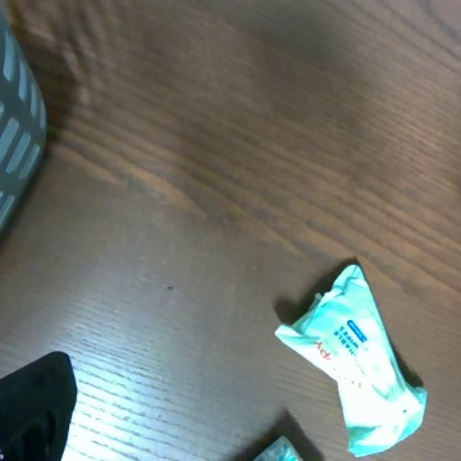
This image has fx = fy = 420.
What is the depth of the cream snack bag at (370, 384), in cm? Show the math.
True size: about 11.0 cm
Endpoints: (316, 299), (405, 437)
Size in the image = sqrt((405 - 316)^2 + (437 - 299)^2) = 164 px
Distance from the camera = focal length * true size / size in the image = 420 * 11.0 / 164 = 28.2 cm
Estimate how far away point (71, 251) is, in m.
0.276
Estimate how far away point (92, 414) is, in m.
0.273
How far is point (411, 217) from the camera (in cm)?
33.1
